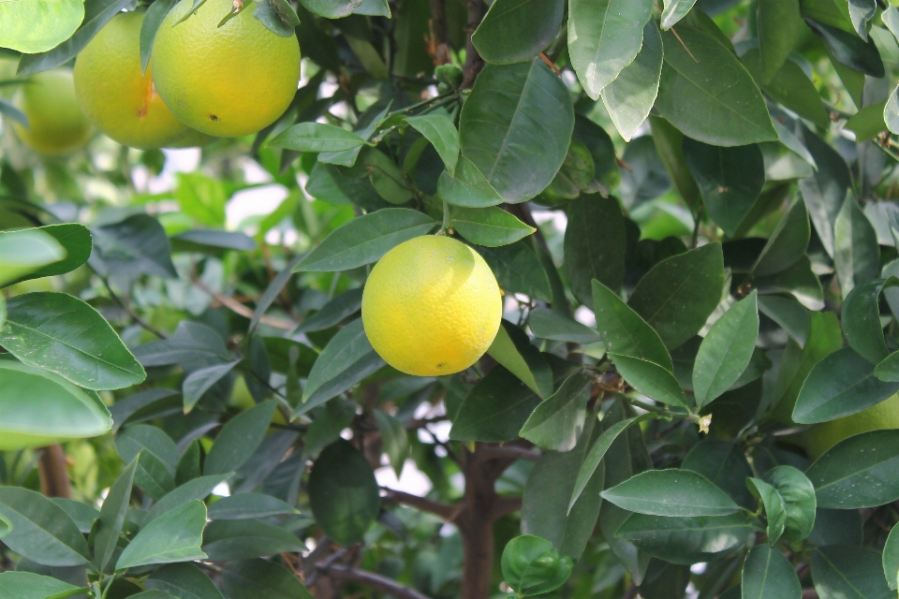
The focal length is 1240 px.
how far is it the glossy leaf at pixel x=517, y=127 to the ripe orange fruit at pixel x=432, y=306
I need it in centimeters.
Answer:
Straight line: 12.7 centimeters.
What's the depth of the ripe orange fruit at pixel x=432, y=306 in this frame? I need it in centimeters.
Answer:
Somewhere near 64.2 centimeters.
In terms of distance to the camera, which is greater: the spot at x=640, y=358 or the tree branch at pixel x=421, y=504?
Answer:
the tree branch at pixel x=421, y=504
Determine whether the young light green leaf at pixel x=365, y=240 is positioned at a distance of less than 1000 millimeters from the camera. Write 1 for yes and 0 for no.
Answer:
1
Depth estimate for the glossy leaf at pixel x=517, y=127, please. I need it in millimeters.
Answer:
I'd say 703 millimeters.
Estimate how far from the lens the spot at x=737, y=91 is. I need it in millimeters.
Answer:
I'd estimate 704 millimeters.
